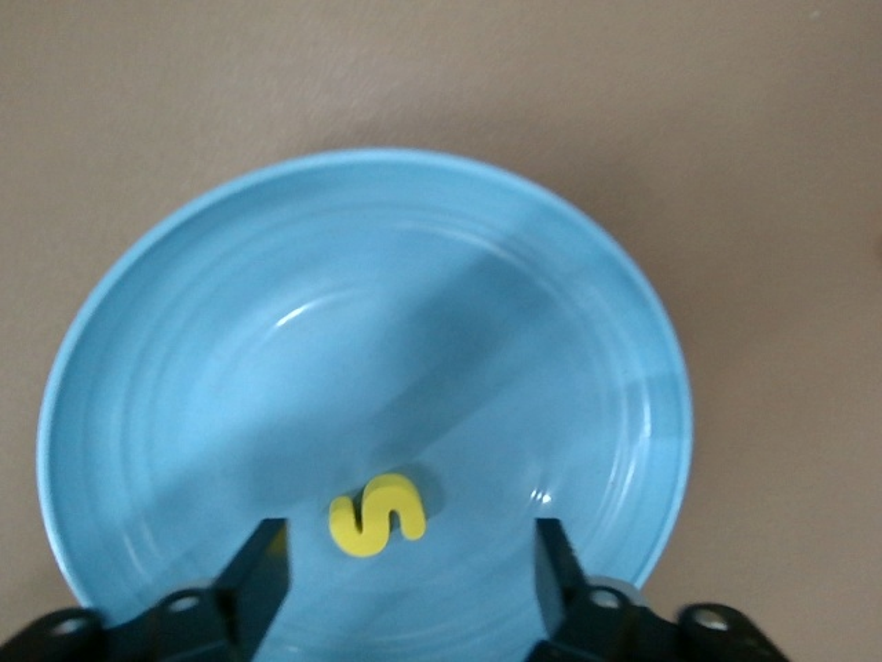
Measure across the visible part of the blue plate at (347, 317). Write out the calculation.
Physical size ≈ 19.0 cm
Opposite edges: (43, 405), (689, 405)
Apparent size = 689 - 43 = 646 px
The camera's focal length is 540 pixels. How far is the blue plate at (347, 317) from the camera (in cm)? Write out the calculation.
Distance from the camera = focal length × physical size / apparent size = 540 × 19.0 / 646 = 15.9 cm
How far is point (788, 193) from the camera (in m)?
0.19
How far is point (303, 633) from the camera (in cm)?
18.9
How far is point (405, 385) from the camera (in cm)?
17.6
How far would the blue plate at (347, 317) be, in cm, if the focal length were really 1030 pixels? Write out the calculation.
Distance from the camera = focal length × physical size / apparent size = 1030 × 19.0 / 646 = 30.3 cm
